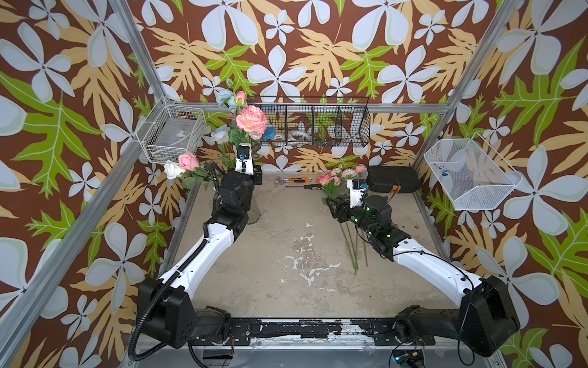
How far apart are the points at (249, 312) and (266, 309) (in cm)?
6.2
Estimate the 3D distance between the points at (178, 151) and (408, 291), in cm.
98.5
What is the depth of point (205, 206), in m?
1.098
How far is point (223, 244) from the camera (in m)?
0.539
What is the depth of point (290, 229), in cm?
101.4
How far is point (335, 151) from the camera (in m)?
1.165
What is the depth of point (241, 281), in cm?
88.2
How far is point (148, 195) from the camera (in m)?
0.849
